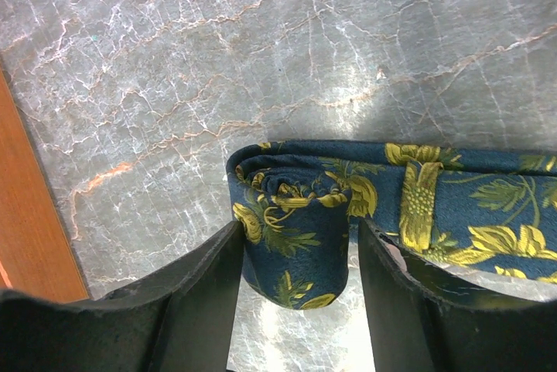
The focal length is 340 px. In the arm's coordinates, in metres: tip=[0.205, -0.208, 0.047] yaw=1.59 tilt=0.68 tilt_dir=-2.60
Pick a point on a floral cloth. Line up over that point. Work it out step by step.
Floral cloth: at (507, 213)
Spot straight below the gripper: (299, 228)
Gap right in the picture ≈ 0.084 m
Gap up in the picture ≈ 0.010 m
Picture right, in the arm's axes = (cos(yaw), sin(yaw)) = (cos(1.59), sin(1.59)) = (-0.019, 1.000)
Picture up, in the arm's axes = (-sin(yaw), cos(yaw)) = (-1.000, -0.019)
Move = gap right × picture right + gap up × picture up = 0.084 × (-0.019, 1.000) + 0.010 × (-1.000, -0.019) = (-0.012, 0.084) m
Target = tip + move = (0.205, -0.208) + (-0.012, 0.084) = (0.193, -0.124) m
Distance to move = √((-0.012)² + 0.084²) = 0.085 m
Lined up before the move (within 0.02 m)? 0.085 ≥ 0.02, so no
